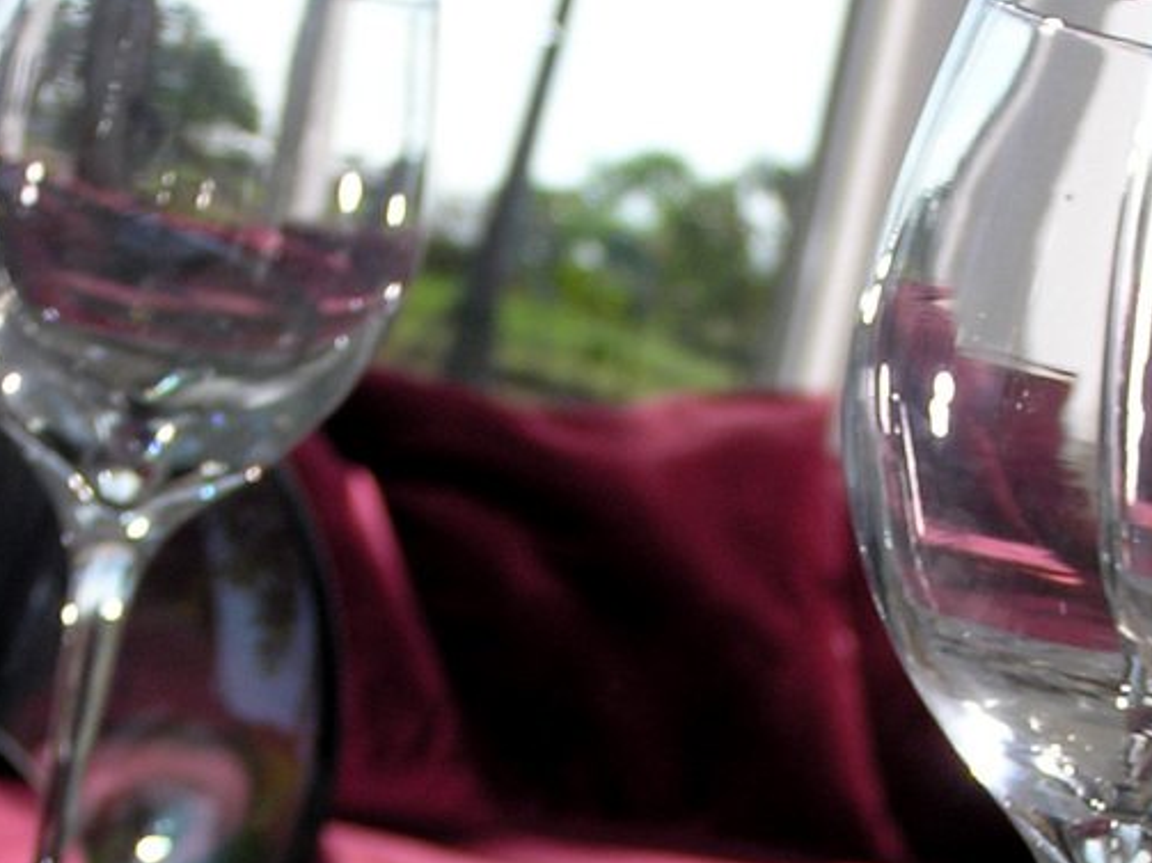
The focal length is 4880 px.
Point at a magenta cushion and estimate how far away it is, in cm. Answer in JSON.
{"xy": [626, 612], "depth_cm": 298.8}
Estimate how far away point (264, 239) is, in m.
1.005
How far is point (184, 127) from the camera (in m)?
0.994
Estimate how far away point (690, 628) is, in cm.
299.2
